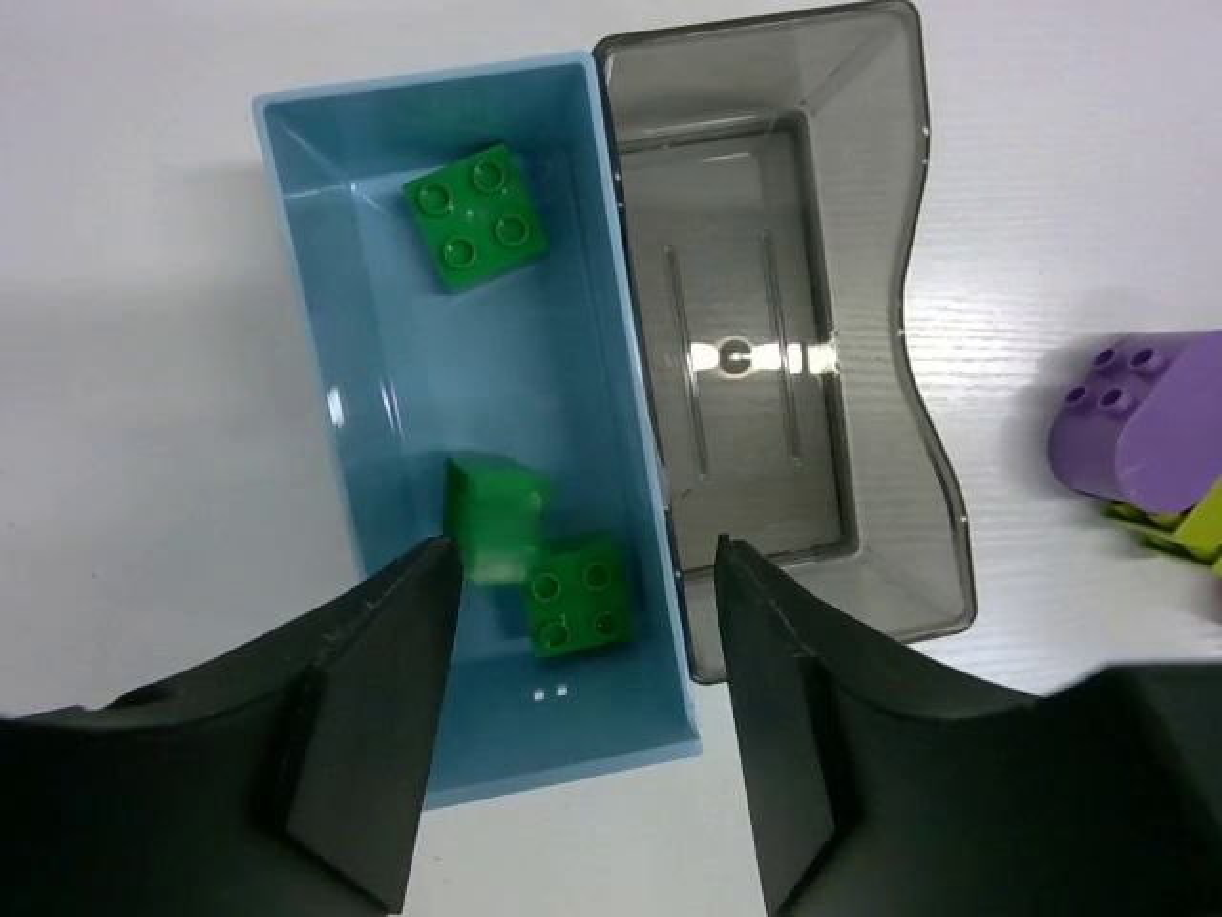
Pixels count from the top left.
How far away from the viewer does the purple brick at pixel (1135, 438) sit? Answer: 9.1 inches
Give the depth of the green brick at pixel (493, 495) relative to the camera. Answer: 7.9 inches
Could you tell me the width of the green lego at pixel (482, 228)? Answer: 1.2 inches
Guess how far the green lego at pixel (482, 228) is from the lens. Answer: 8.4 inches
